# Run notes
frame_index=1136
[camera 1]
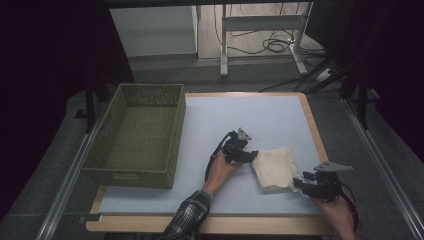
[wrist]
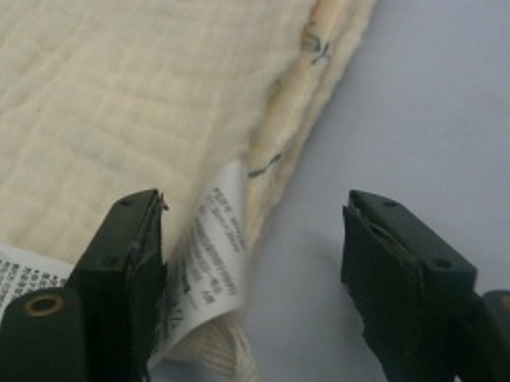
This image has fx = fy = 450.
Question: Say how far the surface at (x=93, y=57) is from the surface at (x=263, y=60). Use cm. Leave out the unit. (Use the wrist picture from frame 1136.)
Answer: 7.1

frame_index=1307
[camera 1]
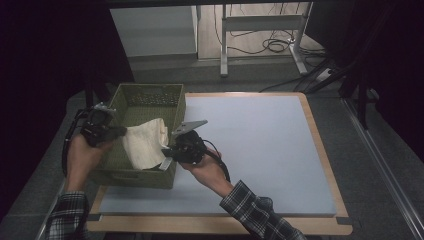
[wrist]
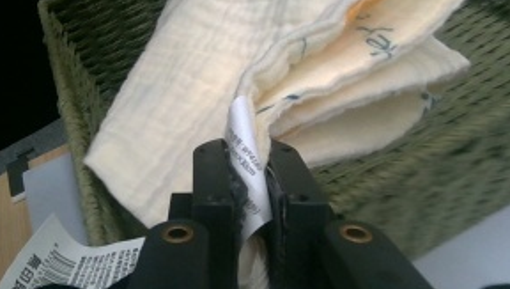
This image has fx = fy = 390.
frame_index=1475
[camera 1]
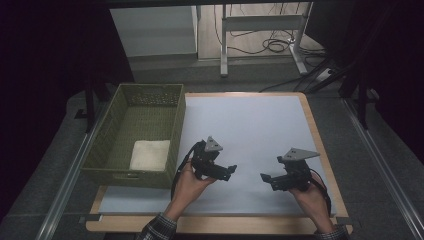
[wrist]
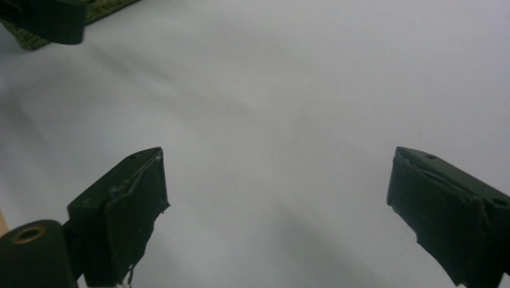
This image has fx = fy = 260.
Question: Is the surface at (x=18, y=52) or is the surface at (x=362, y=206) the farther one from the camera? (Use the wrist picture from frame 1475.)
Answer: surface at (x=18, y=52)

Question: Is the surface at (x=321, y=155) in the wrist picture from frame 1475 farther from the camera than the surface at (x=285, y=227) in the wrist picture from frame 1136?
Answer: yes

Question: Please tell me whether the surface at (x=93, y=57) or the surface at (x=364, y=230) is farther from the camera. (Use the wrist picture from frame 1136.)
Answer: surface at (x=93, y=57)

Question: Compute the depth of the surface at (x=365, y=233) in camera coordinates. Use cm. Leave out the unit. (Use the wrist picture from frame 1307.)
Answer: 7.3

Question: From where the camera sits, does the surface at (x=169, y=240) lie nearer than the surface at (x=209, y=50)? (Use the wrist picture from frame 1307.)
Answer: yes

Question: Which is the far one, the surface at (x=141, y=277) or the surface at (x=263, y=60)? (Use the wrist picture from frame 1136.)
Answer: surface at (x=263, y=60)

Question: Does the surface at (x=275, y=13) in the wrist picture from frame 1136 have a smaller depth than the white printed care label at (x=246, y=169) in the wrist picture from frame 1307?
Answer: no

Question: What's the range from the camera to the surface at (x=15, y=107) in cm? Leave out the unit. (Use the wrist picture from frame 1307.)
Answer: 102.5

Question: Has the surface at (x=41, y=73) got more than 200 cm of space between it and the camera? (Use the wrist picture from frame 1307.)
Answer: no

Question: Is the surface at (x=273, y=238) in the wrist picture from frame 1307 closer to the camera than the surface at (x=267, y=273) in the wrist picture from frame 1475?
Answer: yes

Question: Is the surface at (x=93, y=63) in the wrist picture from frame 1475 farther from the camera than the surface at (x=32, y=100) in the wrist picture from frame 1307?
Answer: no

